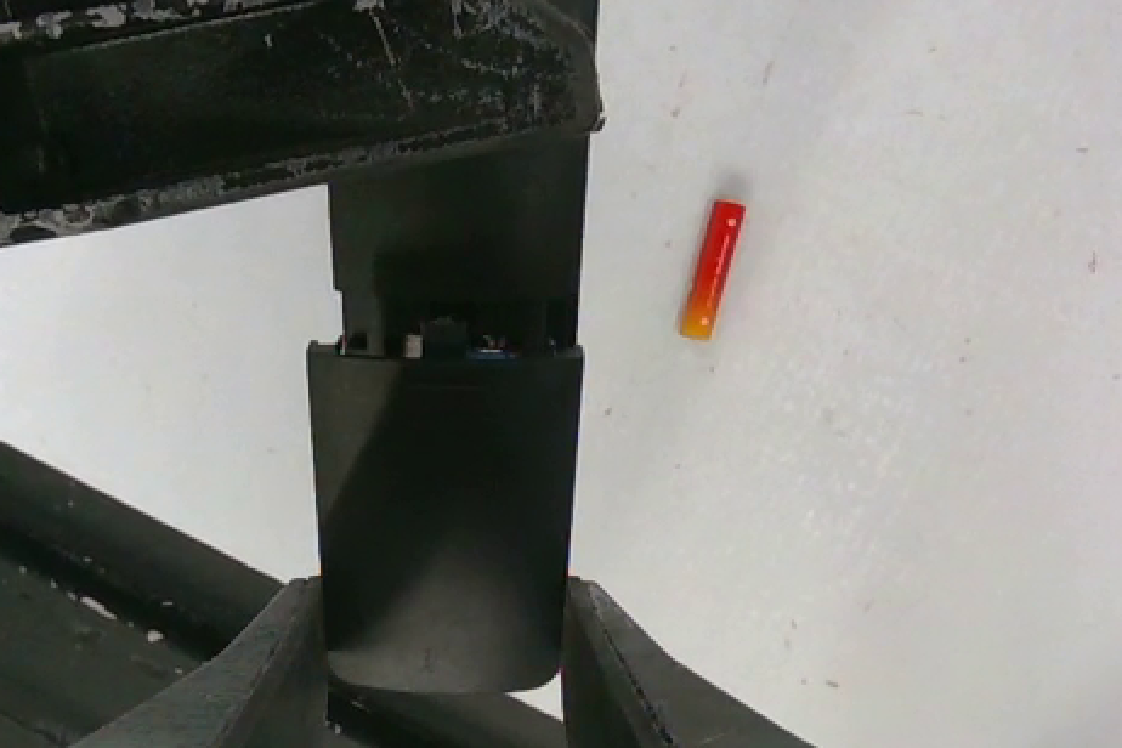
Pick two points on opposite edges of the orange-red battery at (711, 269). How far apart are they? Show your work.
True size ≈ 4.4 cm
Opposite edges: (693, 339), (729, 200)
Size in the image = √((729 − 693)² + (339 − 200)²) = 144 px
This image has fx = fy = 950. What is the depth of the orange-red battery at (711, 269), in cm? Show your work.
Depth = focal length × true size ÷ size in the image = 950 × 4.4 ÷ 144 = 29.0 cm
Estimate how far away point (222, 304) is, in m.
0.335
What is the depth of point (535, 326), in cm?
12.9
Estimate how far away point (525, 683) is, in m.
0.153
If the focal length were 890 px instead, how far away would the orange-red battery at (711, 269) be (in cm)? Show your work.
Depth = focal length × true size ÷ size in the image = 890 × 4.4 ÷ 144 = 27.2 cm
